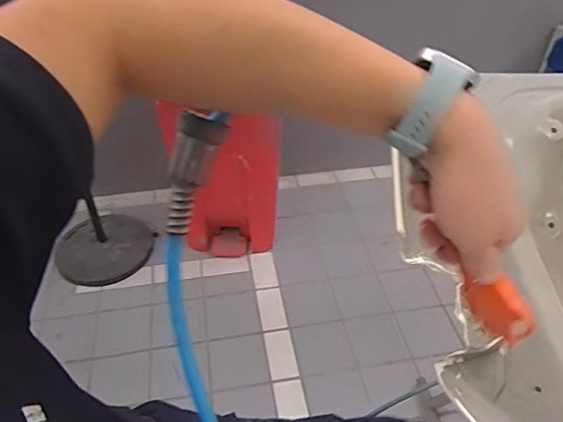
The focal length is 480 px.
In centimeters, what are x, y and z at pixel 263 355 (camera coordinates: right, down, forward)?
(-6.6, 53.1, 178.3)

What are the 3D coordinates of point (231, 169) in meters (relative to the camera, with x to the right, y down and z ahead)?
(-0.185, -0.155, 1.793)

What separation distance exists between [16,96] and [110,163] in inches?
79.92

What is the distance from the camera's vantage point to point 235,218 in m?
2.005

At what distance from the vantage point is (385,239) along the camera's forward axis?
2.192m

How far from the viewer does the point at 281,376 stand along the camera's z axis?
5.624ft

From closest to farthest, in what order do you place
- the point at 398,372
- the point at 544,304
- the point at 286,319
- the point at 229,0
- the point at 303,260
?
the point at 229,0 → the point at 544,304 → the point at 398,372 → the point at 286,319 → the point at 303,260

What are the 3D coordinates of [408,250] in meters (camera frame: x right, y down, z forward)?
(0.169, 0.053, 0.643)

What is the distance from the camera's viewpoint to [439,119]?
287 millimetres

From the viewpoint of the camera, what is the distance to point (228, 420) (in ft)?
2.073

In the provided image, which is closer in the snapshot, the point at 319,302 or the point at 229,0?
the point at 229,0

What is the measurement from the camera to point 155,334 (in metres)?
1.800

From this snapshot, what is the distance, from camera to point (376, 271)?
206.3 centimetres

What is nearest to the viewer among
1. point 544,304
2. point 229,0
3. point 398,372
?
point 229,0

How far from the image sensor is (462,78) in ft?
0.932

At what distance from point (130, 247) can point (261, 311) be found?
0.615 metres

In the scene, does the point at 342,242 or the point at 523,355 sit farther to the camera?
the point at 342,242

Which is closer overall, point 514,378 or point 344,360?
point 514,378

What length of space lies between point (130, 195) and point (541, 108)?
1950mm

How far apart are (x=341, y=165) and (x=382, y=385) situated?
1.307m

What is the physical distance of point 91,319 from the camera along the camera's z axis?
6.041ft

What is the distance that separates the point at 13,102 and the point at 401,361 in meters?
1.695

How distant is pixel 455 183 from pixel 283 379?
1.546 metres
